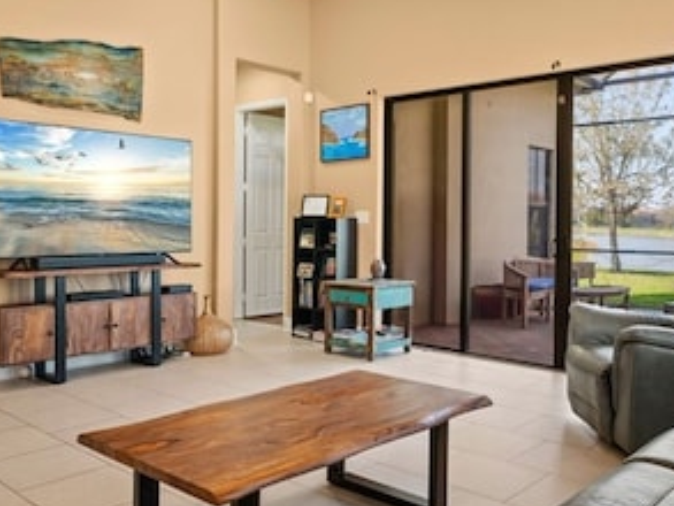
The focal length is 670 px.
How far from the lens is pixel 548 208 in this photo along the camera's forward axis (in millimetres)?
5521

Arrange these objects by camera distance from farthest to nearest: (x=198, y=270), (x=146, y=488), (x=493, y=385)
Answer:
(x=198, y=270)
(x=493, y=385)
(x=146, y=488)

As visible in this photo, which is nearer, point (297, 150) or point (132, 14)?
point (132, 14)

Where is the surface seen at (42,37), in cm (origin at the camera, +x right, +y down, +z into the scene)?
(-224, -165, 500)

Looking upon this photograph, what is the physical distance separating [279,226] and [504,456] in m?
5.25

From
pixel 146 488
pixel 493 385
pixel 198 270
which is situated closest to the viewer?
pixel 146 488

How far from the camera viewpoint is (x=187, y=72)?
5.93m

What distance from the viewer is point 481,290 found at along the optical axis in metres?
6.80

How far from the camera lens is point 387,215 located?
6482 mm

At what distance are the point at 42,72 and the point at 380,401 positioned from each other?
3.87 metres

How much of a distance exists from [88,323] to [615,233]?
4.04m

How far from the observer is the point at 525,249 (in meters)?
6.28

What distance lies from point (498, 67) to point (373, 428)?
4026mm

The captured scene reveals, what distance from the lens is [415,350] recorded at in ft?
19.9

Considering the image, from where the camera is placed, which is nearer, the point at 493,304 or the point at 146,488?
the point at 146,488

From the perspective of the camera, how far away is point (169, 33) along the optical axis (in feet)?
19.0

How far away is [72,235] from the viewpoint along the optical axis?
4921 millimetres

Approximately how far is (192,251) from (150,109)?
1319 millimetres

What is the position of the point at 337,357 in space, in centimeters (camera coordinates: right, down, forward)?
(0, 88, 574)

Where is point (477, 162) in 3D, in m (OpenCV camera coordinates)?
(1.30, -0.85, 6.11)

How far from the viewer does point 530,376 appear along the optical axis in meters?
5.10

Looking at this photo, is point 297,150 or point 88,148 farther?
point 297,150

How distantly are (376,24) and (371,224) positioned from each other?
1.95m
